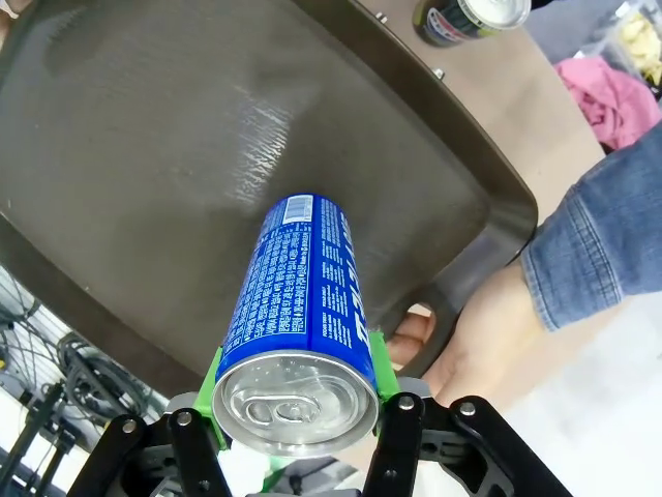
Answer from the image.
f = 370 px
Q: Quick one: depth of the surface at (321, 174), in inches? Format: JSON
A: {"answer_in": 8.9}
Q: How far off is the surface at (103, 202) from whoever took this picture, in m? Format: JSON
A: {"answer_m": 0.222}
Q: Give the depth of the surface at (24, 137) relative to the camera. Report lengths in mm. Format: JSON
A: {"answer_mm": 193}
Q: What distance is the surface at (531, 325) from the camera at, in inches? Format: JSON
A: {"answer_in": 7.7}
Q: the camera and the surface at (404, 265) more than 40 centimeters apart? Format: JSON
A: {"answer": false}
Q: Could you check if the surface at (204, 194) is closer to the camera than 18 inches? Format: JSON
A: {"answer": true}
